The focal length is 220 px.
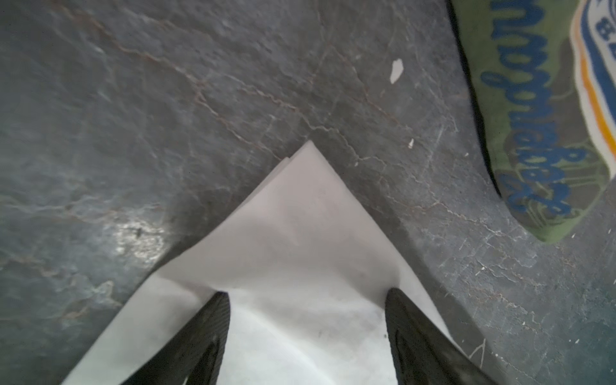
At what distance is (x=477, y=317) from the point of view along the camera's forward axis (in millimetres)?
158

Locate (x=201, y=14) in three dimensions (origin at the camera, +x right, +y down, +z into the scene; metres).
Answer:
(-0.036, -0.055, 0.074)

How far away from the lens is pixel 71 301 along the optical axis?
0.079 meters

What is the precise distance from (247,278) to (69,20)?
0.327 feet

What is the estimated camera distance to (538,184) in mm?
104

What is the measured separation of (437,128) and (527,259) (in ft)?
0.449

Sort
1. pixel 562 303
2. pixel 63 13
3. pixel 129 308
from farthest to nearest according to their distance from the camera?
pixel 562 303 → pixel 129 308 → pixel 63 13

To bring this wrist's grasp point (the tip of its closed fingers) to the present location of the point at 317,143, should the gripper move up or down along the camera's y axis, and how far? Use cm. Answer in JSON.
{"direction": "up", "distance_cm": 6.8}

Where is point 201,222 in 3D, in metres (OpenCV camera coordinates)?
(-0.043, 0.014, 0.087)

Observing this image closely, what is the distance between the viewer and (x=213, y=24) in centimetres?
7.6

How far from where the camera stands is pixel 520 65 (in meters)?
0.084

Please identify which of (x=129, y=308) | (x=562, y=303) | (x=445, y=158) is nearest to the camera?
(x=129, y=308)

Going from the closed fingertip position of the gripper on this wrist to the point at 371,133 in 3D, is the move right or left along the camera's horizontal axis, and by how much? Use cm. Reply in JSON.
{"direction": "right", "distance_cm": 3.2}

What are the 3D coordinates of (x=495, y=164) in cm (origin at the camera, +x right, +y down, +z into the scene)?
(10.3, -1.0, 11.7)

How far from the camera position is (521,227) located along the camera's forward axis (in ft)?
0.506

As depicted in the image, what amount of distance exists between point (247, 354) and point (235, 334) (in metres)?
0.012

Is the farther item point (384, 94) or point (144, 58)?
point (384, 94)

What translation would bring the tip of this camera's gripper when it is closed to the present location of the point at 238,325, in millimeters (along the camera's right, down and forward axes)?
(-30, 8, 2)

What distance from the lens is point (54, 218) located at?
73 millimetres

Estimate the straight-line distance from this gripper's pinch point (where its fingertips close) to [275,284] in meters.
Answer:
0.016

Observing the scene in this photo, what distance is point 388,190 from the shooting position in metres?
0.112

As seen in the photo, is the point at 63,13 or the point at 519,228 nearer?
the point at 63,13

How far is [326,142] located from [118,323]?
0.355 feet

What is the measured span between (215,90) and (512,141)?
5.22 inches

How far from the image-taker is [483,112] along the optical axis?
0.110 metres

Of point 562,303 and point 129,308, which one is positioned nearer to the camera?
point 129,308

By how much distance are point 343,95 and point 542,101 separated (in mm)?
78
